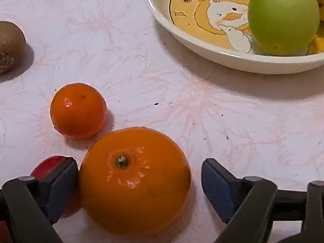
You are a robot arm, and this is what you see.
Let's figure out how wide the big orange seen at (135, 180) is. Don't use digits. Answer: five centimetres
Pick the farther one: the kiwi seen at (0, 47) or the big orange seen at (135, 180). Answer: the kiwi
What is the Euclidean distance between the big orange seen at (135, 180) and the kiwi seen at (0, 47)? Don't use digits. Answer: eighteen centimetres
